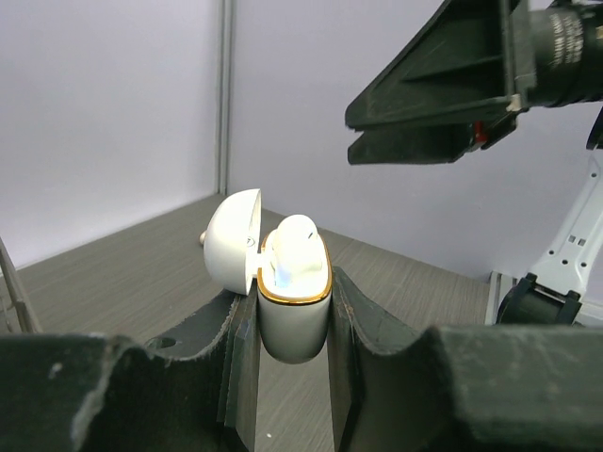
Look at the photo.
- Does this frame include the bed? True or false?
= false
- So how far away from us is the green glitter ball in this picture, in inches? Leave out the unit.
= can't see any green glitter ball
